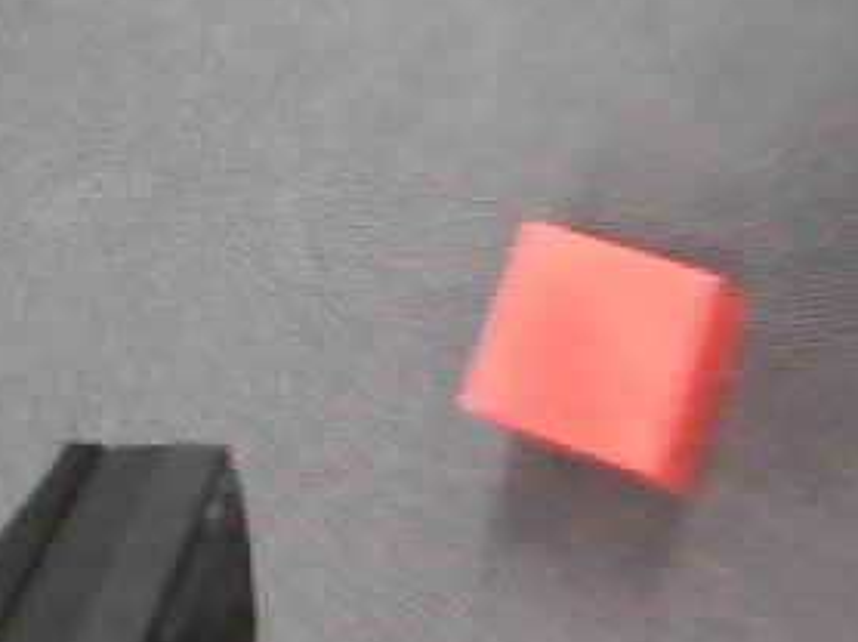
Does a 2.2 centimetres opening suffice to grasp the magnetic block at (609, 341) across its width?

no

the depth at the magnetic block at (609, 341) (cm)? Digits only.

24.5

